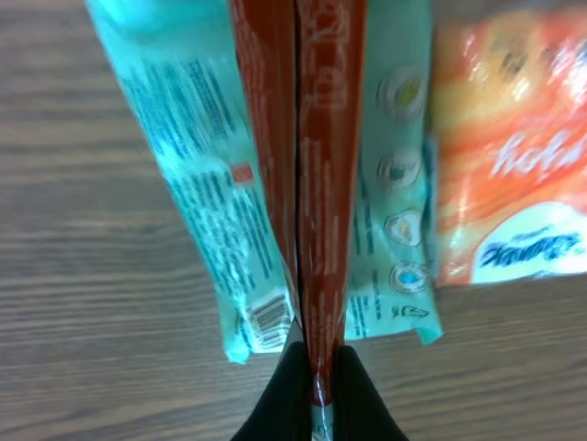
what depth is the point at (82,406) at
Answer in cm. 18.8 cm.
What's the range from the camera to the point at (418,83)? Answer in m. 0.087 m.
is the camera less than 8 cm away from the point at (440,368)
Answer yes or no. No.
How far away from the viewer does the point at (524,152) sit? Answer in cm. 9.5 cm.
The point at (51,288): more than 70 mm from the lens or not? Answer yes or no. Yes.
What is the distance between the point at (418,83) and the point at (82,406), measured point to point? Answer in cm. 19.6 cm.
